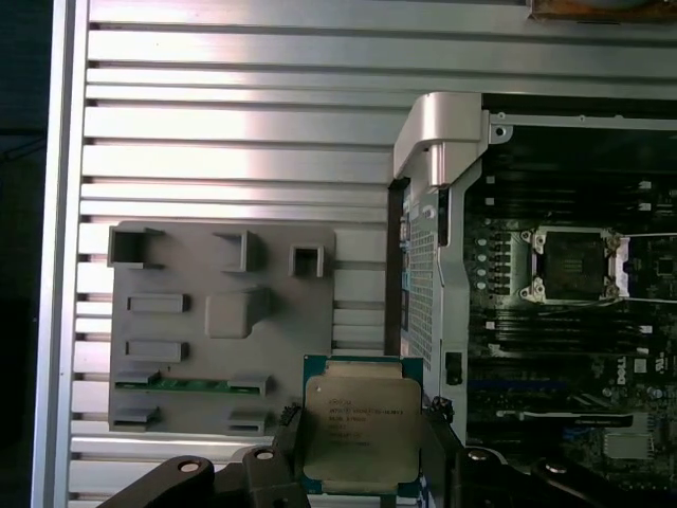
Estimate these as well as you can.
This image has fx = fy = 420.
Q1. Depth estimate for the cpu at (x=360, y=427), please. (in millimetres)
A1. About 153 millimetres from the camera.

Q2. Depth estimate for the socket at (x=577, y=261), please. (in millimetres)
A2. About 402 millimetres from the camera.

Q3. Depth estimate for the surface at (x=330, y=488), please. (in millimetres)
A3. About 153 millimetres from the camera.

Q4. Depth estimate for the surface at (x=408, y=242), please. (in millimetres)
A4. About 372 millimetres from the camera.

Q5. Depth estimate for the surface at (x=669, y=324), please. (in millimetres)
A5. About 403 millimetres from the camera.

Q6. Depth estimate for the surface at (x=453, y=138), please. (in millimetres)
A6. About 253 millimetres from the camera.

